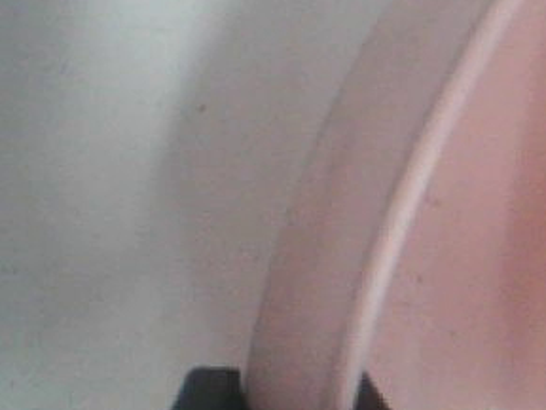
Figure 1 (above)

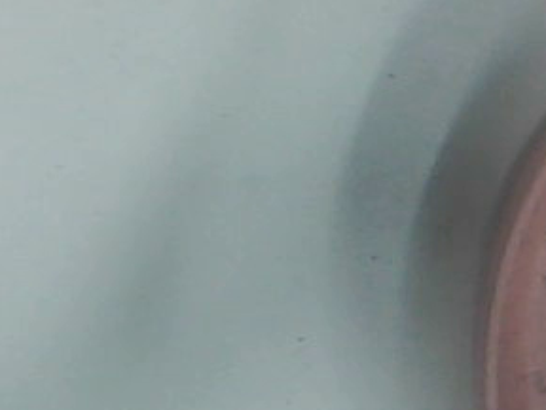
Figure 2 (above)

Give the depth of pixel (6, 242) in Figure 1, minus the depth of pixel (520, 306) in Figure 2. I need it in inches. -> -3.9 inches
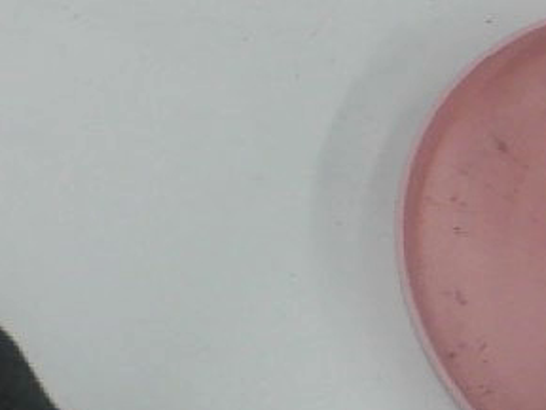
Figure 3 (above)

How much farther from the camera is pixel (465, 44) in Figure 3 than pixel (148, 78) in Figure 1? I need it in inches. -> 9.7 inches
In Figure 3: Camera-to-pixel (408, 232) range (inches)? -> 14.3 inches
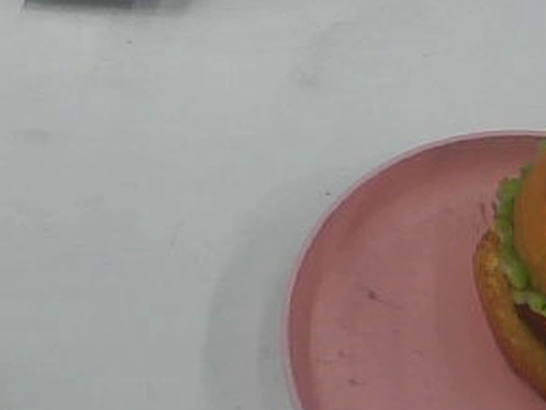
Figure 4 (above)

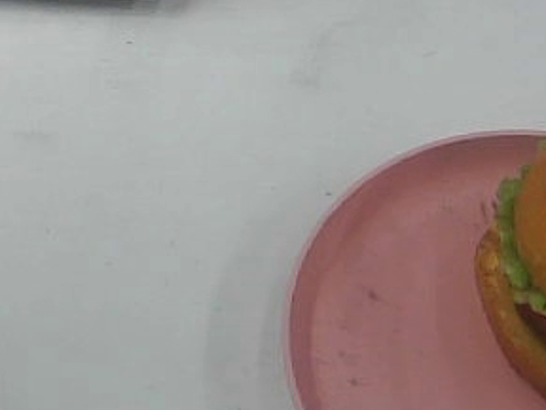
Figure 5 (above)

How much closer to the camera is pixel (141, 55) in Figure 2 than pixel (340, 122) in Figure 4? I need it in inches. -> 9.7 inches
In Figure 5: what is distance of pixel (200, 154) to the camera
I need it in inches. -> 18.6 inches
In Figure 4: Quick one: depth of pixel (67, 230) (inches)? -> 17.5 inches
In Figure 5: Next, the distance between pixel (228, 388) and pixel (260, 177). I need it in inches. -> 4.5 inches
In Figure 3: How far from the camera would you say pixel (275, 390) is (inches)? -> 14.2 inches
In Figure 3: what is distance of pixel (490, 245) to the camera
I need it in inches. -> 14.8 inches
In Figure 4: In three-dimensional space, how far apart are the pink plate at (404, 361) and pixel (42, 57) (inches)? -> 10.5 inches
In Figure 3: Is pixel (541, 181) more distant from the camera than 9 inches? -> Yes
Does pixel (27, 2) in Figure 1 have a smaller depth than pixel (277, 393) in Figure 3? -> Yes
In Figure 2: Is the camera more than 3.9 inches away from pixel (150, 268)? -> Yes
